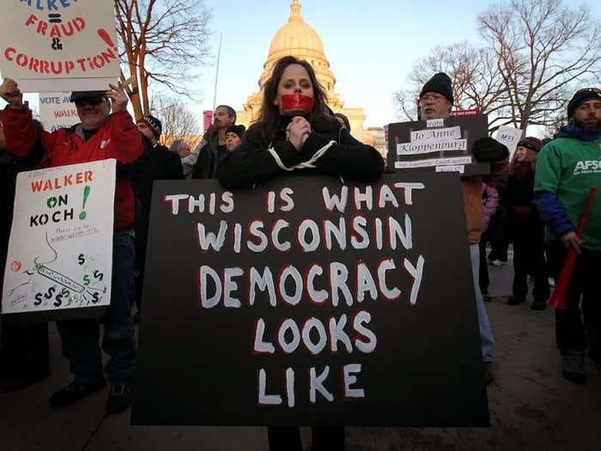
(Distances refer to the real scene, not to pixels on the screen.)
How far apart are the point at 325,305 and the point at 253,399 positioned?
1.38 ft

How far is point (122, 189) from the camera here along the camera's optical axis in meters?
2.50

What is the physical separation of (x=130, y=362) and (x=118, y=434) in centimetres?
45

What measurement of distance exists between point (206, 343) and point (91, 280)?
1.11 meters

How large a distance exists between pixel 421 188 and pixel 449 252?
10.5 inches

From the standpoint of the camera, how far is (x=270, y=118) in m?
1.92

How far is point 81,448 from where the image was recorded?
6.89ft

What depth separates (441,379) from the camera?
1.38 m

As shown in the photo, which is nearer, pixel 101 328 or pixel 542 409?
pixel 542 409

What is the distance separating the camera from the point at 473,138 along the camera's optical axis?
8.59ft

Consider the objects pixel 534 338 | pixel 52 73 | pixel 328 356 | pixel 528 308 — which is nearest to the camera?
pixel 328 356

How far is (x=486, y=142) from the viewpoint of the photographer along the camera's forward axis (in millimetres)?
2590

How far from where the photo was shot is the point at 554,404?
2.48m

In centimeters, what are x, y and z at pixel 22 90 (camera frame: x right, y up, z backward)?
(-161, 78, -227)

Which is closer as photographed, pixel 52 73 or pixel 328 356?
pixel 328 356

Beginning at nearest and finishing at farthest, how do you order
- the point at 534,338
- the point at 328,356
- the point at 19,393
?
1. the point at 328,356
2. the point at 19,393
3. the point at 534,338

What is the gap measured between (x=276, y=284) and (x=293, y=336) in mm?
200

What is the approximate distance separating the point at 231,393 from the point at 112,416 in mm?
1466

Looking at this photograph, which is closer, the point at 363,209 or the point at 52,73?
the point at 363,209

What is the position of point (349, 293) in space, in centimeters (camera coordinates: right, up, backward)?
(18, -25, -146)

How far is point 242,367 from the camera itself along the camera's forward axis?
143 centimetres

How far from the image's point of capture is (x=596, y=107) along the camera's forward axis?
2764mm

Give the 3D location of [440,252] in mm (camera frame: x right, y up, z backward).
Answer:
(526, -100, -1476)
